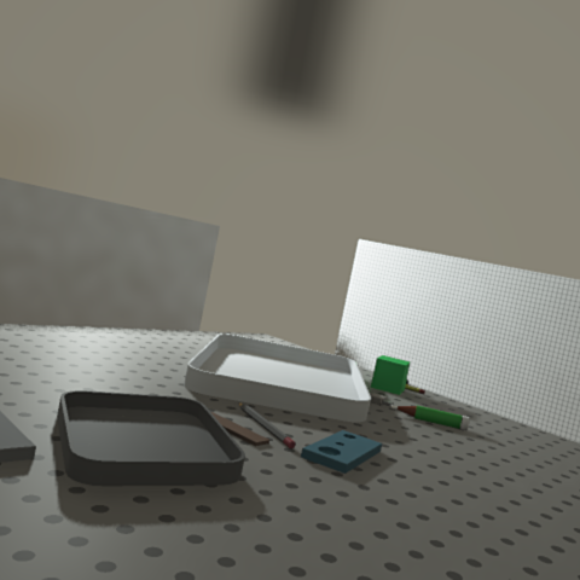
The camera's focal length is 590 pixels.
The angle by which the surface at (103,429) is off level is 0°.
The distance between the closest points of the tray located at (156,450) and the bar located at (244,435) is 0.005 meters.
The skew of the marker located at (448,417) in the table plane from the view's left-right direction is 11°.
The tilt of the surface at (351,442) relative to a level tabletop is 3°.
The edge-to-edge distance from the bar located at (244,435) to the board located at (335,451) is 0.036 meters.
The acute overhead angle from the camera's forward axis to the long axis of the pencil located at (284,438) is 29°.
